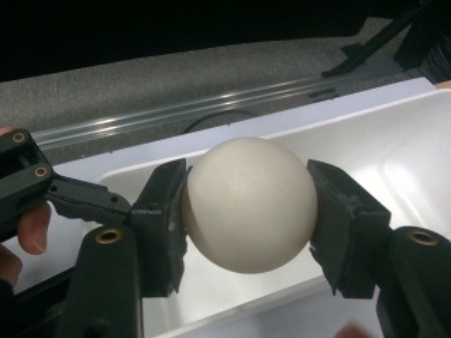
Identify whichever of the long white bin at (412, 141) and the white ball at (251, 204) lies farther from the camera. Answer: The long white bin.
Estimate how far the white ball at (251, 204) lies from the long white bin at (412, 141) in the physical scene. Answer: 0.249m.
Measure the width of the white ball at (251, 204) from the image. Answer: 0.036m.
